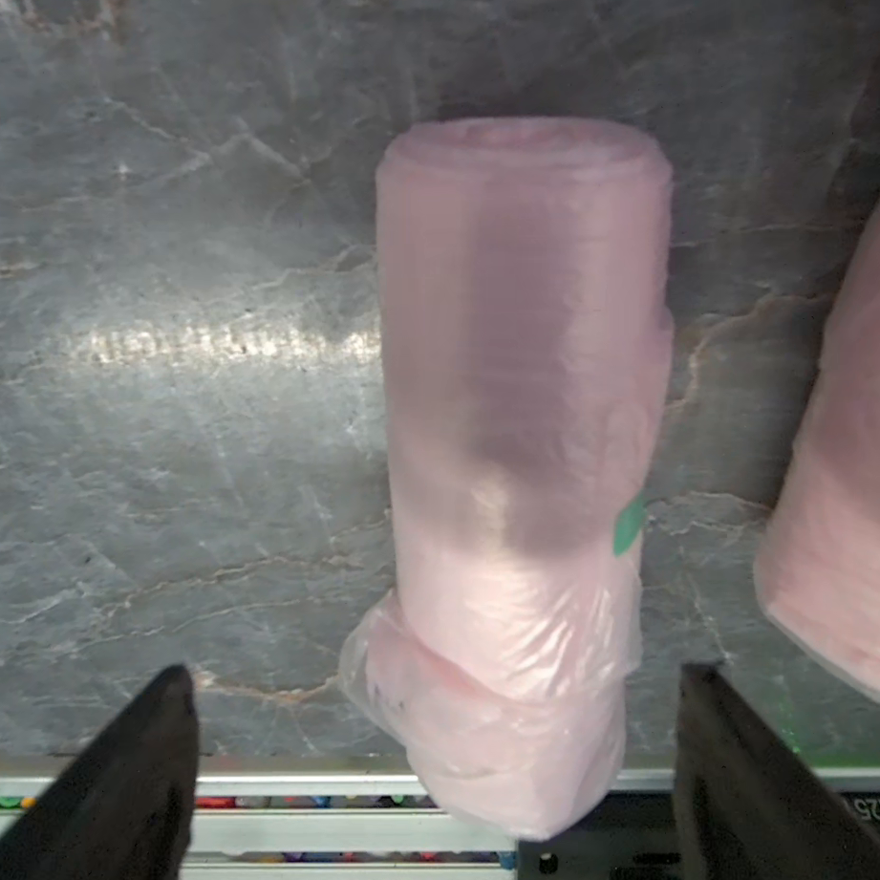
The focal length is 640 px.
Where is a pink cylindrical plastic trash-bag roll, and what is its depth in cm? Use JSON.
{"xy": [492, 658], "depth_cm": 11.8}
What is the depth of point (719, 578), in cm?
16.7
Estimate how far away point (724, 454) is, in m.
0.151
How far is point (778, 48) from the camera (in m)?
0.116
